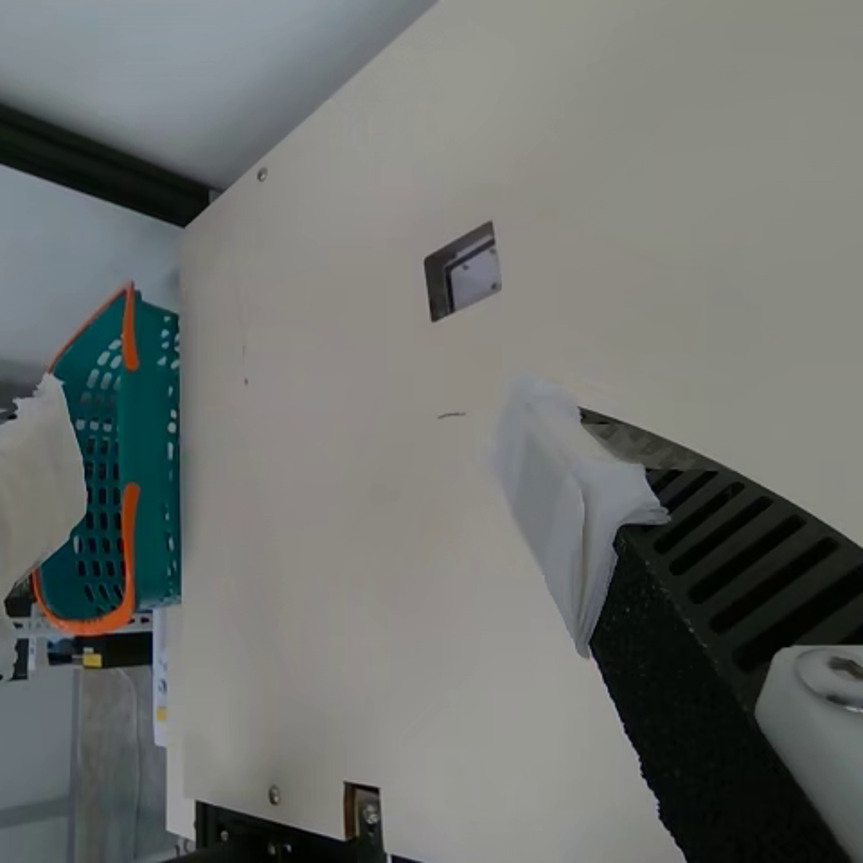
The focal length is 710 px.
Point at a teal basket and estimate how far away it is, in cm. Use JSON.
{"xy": [123, 409], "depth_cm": 72.8}
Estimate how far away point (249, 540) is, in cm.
64.4
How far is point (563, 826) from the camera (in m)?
0.384
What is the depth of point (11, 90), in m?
0.662
